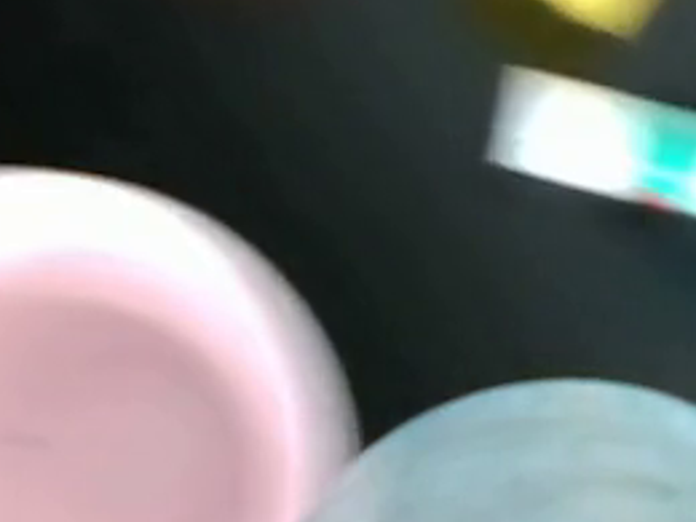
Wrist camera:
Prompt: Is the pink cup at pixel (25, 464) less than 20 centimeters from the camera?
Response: No

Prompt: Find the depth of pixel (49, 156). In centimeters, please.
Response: Approximately 32.7 centimeters

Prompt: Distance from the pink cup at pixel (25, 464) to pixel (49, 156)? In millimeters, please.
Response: Approximately 62 millimeters

